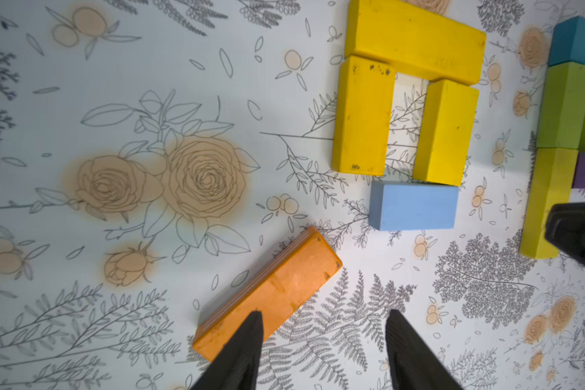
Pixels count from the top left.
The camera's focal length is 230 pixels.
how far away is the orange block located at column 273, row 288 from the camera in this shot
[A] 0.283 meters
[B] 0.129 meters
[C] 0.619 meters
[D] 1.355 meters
[B] 0.129 meters
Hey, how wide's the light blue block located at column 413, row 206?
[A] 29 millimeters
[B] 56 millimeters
[A] 29 millimeters
